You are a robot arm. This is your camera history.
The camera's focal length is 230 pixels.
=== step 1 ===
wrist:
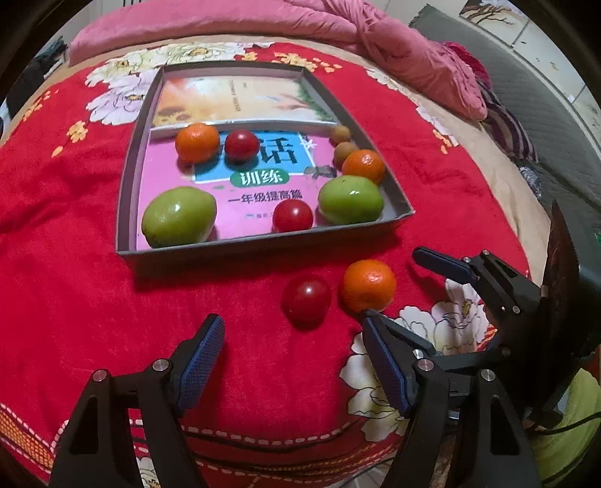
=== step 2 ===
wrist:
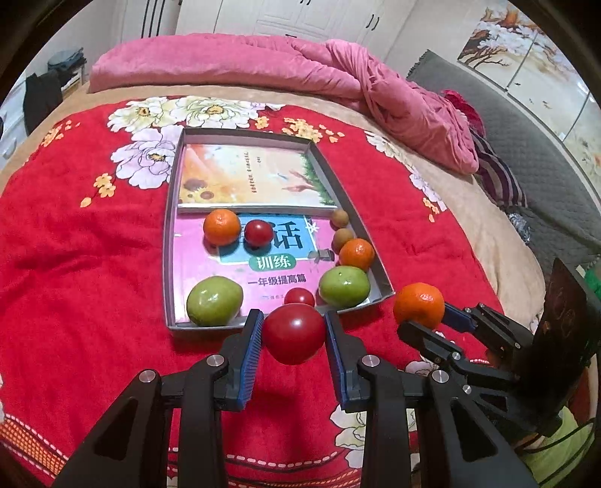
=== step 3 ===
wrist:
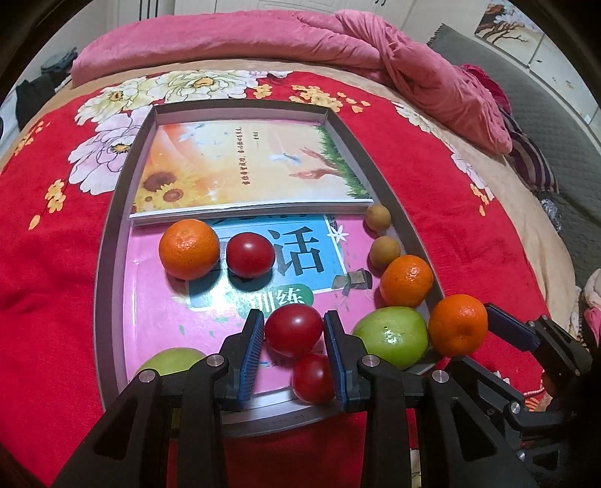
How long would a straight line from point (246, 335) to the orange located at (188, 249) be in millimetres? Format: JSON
{"estimate_mm": 62}
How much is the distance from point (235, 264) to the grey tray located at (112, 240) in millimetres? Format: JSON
{"estimate_mm": 89}
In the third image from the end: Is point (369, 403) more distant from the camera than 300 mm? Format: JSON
{"estimate": false}
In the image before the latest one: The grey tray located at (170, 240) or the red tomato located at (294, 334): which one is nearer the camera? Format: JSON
{"estimate": "red tomato"}
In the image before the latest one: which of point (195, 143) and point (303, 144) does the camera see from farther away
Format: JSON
{"estimate": "point (303, 144)"}
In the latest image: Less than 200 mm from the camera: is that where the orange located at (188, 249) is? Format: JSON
{"estimate": true}
